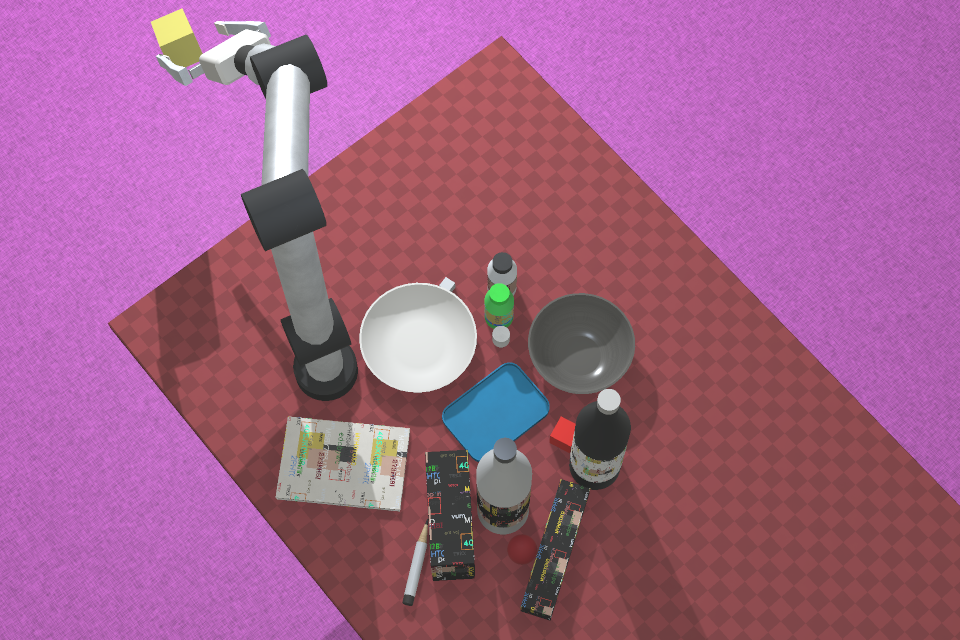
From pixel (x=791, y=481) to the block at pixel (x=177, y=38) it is 4 feet.
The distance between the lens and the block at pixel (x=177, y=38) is 8 feet.
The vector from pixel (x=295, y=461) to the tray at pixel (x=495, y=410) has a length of 1 foot.
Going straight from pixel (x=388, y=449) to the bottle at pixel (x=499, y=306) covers 1 foot.
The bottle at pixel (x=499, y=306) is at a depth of 8 feet.
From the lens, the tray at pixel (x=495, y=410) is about 8 feet away.
